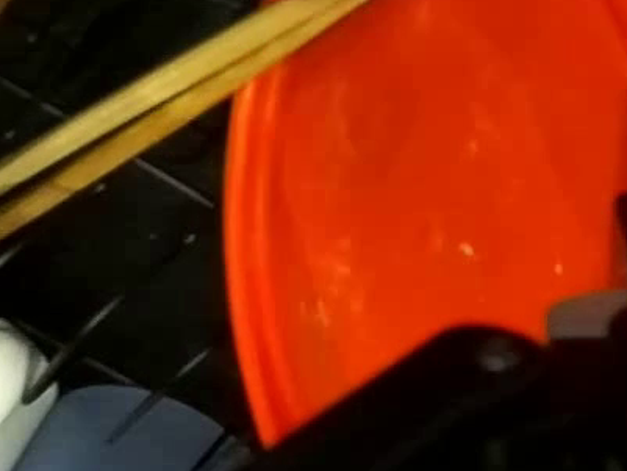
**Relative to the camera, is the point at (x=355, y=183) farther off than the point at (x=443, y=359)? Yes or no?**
Yes

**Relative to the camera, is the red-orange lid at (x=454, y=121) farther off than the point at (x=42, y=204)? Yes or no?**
No

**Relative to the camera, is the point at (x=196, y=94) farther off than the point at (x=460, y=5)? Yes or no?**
Yes

